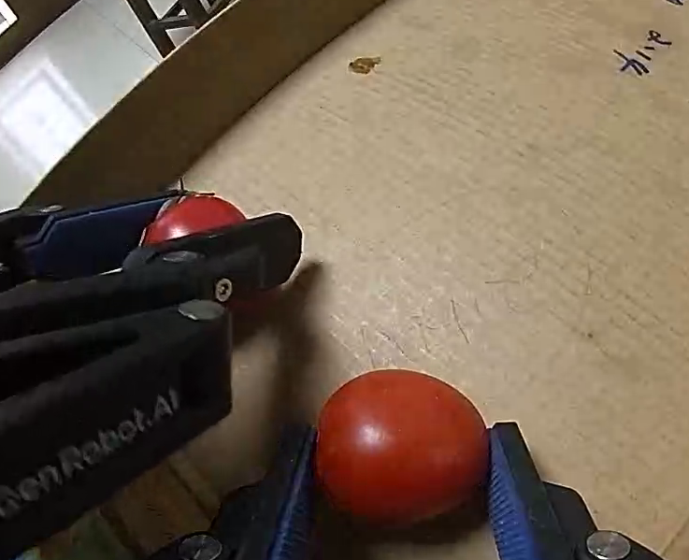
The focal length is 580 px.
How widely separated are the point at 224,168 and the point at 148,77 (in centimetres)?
4.2

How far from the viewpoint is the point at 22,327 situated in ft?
0.257

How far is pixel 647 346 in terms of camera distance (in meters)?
0.125

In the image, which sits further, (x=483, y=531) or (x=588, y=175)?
(x=588, y=175)

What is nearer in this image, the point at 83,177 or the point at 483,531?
the point at 483,531

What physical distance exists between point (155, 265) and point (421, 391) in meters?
0.057

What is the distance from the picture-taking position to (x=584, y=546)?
0.245ft

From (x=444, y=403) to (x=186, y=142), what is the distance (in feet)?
0.454

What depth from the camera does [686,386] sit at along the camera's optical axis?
11.8cm

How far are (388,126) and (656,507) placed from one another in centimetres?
13.6

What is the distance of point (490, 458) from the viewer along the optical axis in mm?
111

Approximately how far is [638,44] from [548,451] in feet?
0.468

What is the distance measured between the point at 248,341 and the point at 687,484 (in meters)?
0.119

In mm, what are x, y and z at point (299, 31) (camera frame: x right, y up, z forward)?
(-18, 94, 204)

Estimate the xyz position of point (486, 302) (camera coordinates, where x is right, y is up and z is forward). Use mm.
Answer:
(36, -6, 143)

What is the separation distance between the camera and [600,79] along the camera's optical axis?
167mm

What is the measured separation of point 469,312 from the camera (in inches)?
5.63

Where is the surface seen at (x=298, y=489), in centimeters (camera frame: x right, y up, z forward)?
(-0.9, -3.7, 9.8)

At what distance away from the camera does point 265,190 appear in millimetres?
184

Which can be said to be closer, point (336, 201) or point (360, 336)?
point (360, 336)

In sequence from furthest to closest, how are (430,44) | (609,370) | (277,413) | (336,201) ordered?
(430,44) → (336,201) → (277,413) → (609,370)

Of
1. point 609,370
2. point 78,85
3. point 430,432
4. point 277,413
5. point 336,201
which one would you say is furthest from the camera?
point 78,85

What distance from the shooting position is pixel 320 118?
0.632 ft
